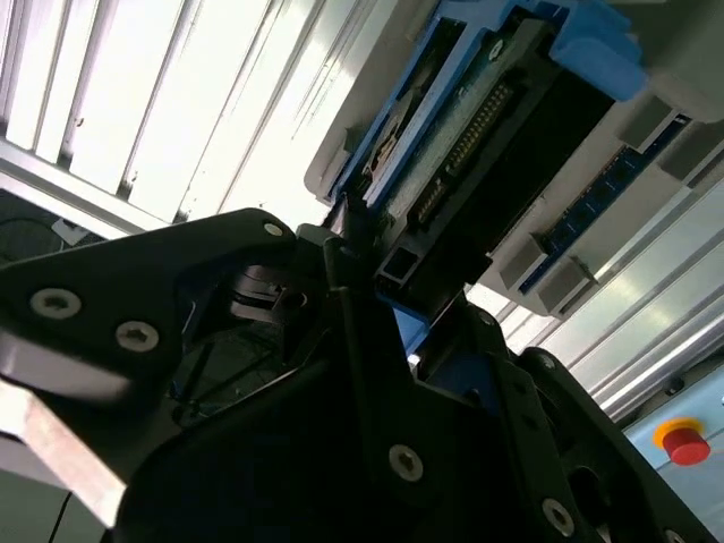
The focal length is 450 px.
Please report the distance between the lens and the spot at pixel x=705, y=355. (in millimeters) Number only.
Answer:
354
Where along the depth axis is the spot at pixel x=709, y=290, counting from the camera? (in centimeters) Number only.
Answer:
33.1
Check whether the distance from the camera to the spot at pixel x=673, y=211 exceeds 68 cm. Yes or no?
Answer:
No.
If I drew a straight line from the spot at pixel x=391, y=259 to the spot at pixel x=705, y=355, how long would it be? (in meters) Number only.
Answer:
0.366
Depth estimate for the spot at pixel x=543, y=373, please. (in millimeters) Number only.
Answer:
114
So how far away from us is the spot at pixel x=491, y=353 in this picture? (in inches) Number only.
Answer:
4.1
